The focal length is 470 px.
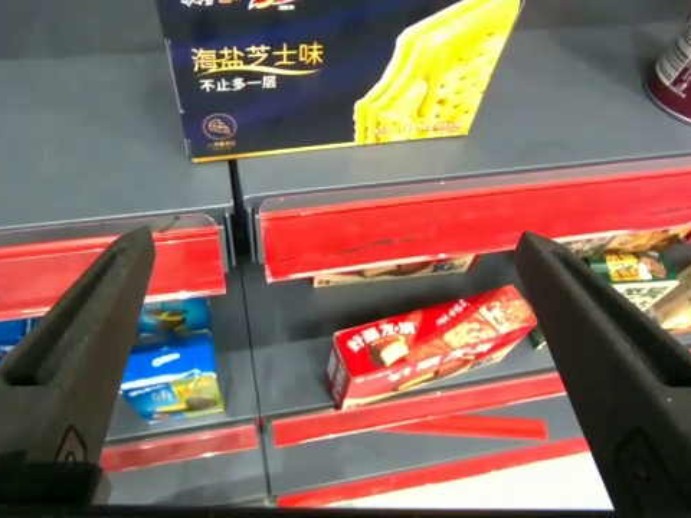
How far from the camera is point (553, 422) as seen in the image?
0.91 meters

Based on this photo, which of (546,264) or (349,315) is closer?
(546,264)

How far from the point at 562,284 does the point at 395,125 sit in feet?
0.53

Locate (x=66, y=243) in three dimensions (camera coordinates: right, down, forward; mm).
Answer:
(-131, -7, 208)

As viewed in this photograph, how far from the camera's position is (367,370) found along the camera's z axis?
1.616 ft

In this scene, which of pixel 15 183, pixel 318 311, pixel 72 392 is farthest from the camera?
pixel 318 311

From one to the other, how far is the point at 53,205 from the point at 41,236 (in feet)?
0.06

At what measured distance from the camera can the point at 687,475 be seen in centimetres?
7.1

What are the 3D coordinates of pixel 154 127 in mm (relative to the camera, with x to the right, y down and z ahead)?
(-104, -72, 246)

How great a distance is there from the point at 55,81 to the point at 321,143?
0.16m

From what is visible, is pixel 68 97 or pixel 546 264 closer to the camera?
pixel 546 264

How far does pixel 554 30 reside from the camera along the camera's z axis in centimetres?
33.7

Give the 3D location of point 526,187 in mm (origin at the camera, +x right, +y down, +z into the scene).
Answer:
(94, -37, 255)

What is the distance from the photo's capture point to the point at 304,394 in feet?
1.86

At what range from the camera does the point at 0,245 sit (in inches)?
7.93

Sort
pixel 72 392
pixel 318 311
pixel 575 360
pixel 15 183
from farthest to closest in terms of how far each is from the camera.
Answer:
pixel 318 311, pixel 15 183, pixel 575 360, pixel 72 392

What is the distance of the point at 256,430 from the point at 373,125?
0.43m

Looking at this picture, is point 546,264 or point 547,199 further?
point 547,199

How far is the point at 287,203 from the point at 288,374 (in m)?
0.39

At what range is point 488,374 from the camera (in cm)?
60.9

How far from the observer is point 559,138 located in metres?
0.27

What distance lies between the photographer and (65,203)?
212 millimetres

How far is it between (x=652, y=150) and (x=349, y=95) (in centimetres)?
17.8
